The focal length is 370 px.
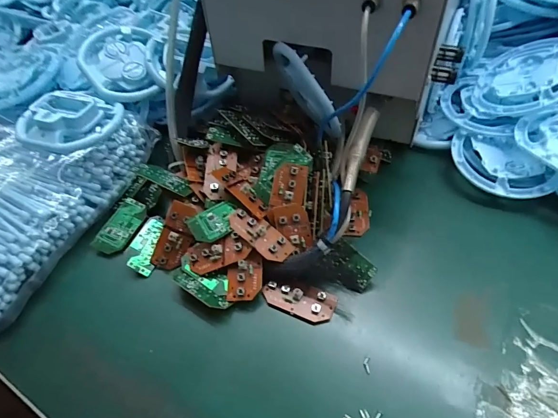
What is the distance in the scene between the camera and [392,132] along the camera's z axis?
0.387 m

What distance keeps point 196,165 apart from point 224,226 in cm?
8.3

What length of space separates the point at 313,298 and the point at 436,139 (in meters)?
0.246

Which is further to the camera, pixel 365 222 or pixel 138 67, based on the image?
pixel 138 67

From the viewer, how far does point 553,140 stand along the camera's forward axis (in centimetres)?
35.0

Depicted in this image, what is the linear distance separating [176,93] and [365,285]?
27.9 cm

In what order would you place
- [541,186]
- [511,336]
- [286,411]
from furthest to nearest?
[541,186] > [511,336] > [286,411]

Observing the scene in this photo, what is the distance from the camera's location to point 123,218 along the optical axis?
14.48 inches

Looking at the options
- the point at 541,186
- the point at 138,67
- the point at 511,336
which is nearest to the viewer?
the point at 511,336

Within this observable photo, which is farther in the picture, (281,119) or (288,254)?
(281,119)

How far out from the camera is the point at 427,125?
1.418 feet

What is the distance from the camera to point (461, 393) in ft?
0.835

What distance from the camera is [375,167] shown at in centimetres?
37.9

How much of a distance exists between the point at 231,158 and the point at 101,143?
0.136 meters

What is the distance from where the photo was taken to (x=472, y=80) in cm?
43.0

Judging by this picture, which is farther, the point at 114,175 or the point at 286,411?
the point at 114,175

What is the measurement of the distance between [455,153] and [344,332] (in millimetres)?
223

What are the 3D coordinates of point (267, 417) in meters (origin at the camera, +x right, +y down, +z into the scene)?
(-0.008, 0.143, 0.250)

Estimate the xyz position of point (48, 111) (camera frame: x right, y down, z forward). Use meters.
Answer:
(-0.239, -0.101, 0.379)

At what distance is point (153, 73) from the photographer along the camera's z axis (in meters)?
0.419

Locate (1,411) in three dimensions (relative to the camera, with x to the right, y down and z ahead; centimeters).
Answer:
(-44.3, 32.3, 57.7)

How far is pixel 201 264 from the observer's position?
1.042ft

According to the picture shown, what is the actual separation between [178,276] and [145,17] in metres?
0.361
